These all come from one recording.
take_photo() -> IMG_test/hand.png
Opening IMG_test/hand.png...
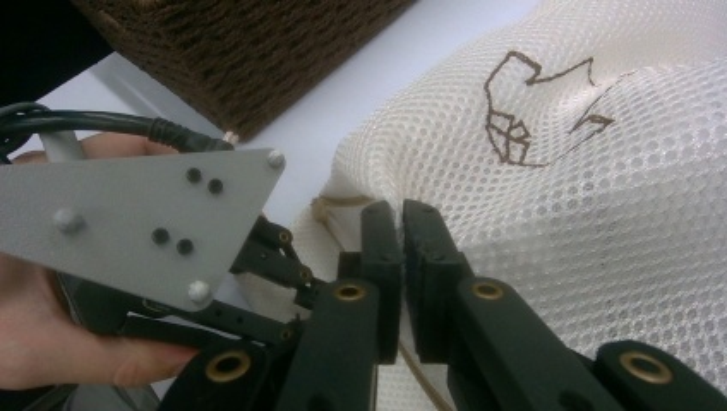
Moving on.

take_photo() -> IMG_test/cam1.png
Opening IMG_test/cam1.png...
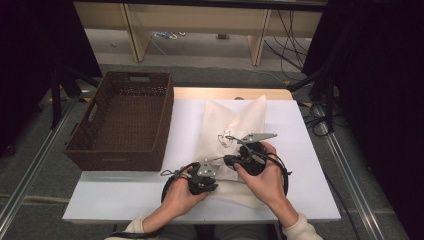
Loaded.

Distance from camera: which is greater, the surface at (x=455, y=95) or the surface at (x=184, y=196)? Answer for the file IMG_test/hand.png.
surface at (x=455, y=95)
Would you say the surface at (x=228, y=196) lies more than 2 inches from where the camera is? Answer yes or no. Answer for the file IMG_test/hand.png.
Yes
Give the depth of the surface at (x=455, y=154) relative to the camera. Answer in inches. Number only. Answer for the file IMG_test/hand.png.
6.7
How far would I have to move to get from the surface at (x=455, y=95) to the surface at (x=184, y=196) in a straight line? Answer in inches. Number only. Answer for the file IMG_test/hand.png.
5.0
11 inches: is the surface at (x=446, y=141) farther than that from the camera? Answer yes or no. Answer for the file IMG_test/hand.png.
No
